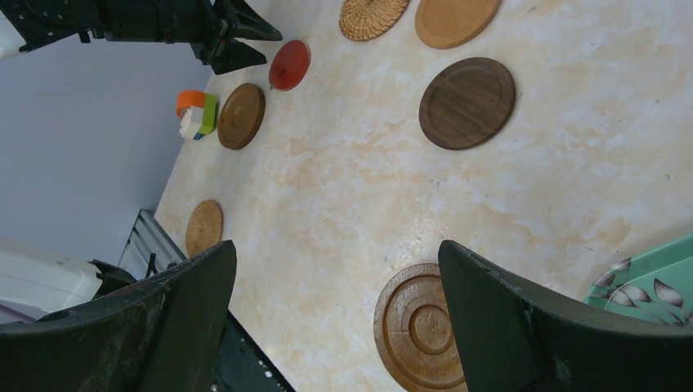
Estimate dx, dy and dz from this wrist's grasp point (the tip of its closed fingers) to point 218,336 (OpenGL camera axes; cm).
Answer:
(-4.3, -3.0, 2.1)

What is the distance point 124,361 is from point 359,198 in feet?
1.05

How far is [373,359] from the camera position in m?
0.33

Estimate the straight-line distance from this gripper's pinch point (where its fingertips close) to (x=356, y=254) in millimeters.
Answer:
226

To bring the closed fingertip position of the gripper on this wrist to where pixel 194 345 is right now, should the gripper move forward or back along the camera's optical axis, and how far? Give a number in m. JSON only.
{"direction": "back", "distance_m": 0.043}

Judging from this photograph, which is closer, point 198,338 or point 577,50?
point 198,338

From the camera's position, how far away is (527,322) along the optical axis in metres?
0.08

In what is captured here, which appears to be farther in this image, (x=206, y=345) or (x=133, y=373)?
(x=206, y=345)

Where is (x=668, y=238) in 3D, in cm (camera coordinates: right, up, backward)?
(20.4, -2.6, -22.2)

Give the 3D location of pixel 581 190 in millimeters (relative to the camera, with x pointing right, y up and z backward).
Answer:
(172, 6, -257)

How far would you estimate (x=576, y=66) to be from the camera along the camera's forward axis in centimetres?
27.7

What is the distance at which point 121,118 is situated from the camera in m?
0.65

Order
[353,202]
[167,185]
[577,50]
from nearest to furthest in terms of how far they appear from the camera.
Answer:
[577,50] < [353,202] < [167,185]

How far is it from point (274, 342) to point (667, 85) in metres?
0.43

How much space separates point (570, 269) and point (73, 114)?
75.0cm

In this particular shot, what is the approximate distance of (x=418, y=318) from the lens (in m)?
0.31

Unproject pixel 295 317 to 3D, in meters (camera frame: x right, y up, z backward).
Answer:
(-0.059, -0.136, -0.405)

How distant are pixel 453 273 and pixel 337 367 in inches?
10.66

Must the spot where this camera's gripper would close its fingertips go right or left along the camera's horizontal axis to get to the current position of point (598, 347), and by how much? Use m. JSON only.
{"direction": "right", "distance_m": 0.045}

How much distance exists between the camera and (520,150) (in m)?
0.29

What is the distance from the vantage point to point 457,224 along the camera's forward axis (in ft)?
1.02

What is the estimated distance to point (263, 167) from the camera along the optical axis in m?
0.51

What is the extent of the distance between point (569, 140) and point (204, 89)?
0.68 meters

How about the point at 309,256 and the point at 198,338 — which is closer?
the point at 198,338

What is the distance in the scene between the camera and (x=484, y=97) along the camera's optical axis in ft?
1.03

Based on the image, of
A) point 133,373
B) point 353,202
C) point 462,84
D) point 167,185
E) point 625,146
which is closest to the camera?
point 133,373

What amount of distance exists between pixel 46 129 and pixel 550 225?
2.444ft
